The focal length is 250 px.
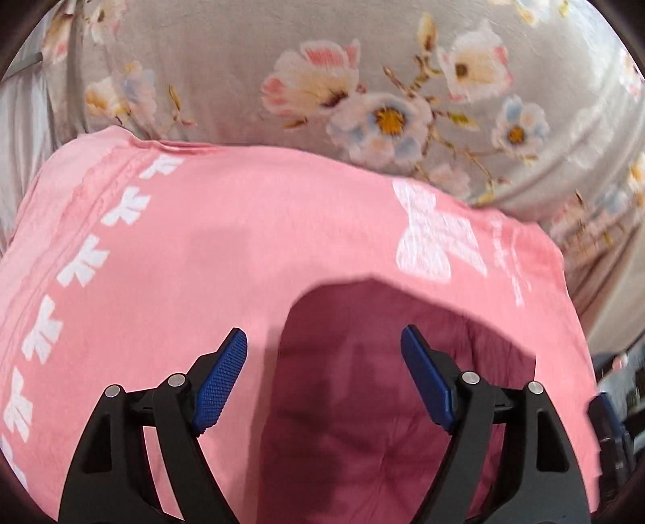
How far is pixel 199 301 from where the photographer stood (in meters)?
0.298

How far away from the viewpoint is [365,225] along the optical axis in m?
0.427

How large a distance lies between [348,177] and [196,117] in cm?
37.7

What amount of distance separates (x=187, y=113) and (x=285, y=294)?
0.468m

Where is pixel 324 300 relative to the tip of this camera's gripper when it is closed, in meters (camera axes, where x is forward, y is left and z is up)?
(0.084, -0.003, 0.002)

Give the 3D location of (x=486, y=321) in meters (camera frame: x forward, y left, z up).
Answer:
(0.345, -0.278, -0.100)

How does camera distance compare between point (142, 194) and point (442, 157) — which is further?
point (442, 157)

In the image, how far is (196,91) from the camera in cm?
37.7

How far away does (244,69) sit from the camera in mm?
338

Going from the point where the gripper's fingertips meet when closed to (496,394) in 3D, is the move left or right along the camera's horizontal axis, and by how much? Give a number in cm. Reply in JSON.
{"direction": "right", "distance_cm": 6.1}

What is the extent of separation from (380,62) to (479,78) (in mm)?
200

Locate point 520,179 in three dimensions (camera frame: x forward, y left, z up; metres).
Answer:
(0.444, -0.493, 0.206)

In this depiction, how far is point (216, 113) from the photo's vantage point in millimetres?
431

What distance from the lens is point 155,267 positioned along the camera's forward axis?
0.317 m

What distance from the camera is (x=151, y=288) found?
0.962 ft

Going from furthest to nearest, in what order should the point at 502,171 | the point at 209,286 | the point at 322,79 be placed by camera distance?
1. the point at 502,171
2. the point at 322,79
3. the point at 209,286

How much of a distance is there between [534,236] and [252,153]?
0.759 m

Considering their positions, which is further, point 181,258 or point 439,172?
point 439,172

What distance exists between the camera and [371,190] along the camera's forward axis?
0.502 m

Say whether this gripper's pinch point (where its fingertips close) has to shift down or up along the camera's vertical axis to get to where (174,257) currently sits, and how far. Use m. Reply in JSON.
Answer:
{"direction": "up", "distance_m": 0.043}

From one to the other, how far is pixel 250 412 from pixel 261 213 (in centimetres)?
30.7

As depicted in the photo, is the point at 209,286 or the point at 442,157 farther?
the point at 442,157

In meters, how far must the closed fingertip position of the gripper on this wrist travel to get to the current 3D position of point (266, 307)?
0.198

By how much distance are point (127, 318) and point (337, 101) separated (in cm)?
50.5

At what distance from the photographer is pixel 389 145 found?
48.5 centimetres

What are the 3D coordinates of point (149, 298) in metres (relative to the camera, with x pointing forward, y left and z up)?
(0.282, 0.239, -0.049)

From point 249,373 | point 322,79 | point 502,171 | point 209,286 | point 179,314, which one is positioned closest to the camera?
point 249,373
